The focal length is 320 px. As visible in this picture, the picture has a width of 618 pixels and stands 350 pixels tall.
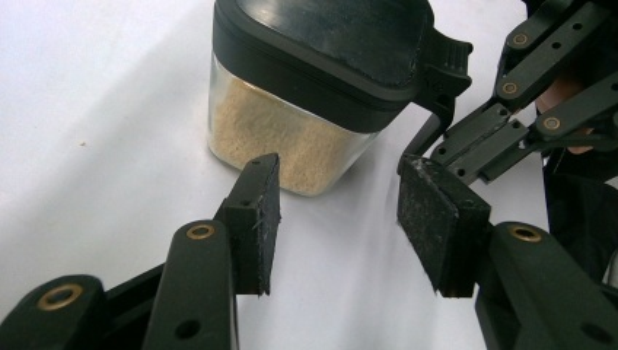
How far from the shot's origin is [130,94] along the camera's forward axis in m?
0.17

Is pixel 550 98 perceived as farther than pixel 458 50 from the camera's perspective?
Yes

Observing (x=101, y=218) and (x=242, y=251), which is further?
(x=101, y=218)

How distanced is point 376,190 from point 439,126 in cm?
6.2

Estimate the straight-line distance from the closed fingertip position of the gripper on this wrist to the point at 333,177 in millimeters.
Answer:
41

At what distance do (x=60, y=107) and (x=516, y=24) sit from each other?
16.37 inches

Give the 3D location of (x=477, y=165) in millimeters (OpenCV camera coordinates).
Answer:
(66, -4, 124)

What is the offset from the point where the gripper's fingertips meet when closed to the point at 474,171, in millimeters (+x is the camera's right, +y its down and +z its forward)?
(56, -3, 13)

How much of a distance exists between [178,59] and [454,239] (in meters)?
0.18

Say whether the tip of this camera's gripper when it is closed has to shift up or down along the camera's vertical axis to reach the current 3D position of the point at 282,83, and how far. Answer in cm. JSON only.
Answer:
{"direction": "up", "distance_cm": 3.2}

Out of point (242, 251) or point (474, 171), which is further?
point (474, 171)

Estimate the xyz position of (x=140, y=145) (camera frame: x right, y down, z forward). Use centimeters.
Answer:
(-8.5, -1.5, 15.9)

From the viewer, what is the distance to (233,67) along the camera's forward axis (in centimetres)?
10.7

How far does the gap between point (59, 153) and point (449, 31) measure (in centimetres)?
31.7

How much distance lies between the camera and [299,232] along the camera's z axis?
0.16 metres

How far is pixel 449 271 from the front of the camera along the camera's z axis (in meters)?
0.08

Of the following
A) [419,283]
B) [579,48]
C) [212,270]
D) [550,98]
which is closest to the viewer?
[212,270]

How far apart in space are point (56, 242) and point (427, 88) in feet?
0.54

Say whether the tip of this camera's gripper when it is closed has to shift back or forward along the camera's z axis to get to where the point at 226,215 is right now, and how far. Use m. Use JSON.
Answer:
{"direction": "back", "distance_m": 0.036}

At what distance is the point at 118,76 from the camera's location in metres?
0.17

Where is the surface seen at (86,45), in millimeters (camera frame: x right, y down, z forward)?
(-124, -72, 175)

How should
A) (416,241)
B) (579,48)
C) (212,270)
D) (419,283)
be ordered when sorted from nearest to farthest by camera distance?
1. (212,270)
2. (416,241)
3. (579,48)
4. (419,283)

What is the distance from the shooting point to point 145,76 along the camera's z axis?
178mm

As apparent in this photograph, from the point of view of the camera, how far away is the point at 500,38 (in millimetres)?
318

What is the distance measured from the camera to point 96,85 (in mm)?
166

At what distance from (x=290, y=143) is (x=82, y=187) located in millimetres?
97

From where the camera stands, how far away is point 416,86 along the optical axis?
10.6 cm
